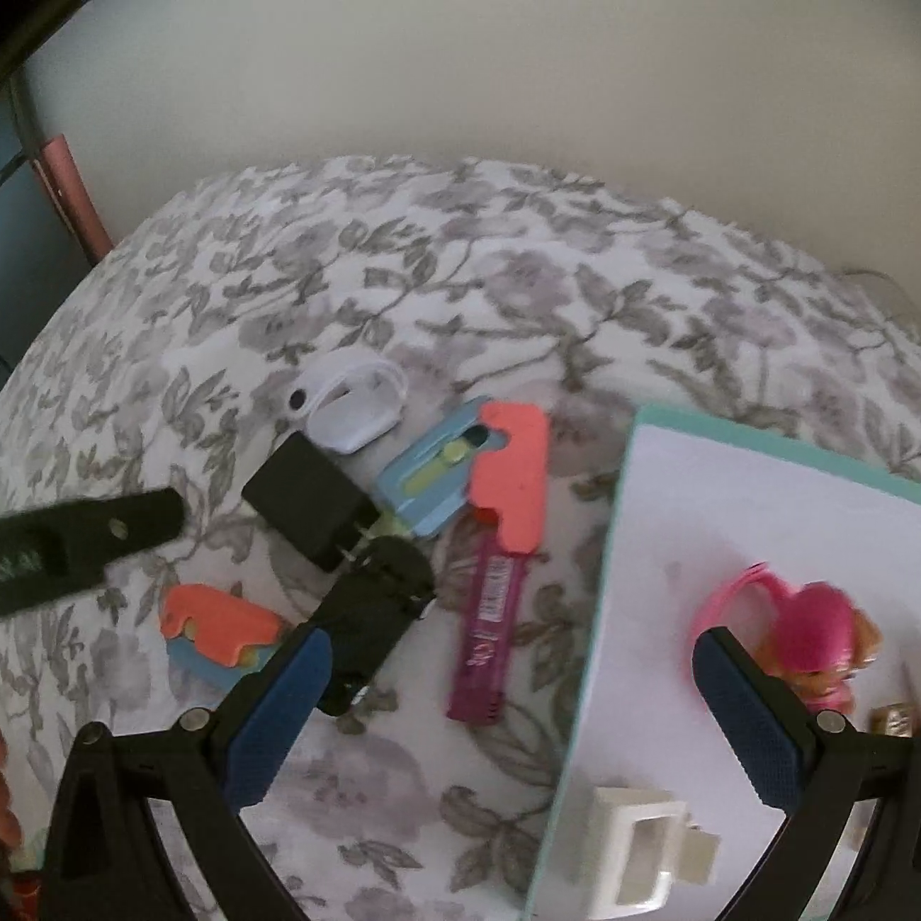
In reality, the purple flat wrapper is 2.0 cm wide.
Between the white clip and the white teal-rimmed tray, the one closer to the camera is the white clip.
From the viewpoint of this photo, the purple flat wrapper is 16.5 cm away.
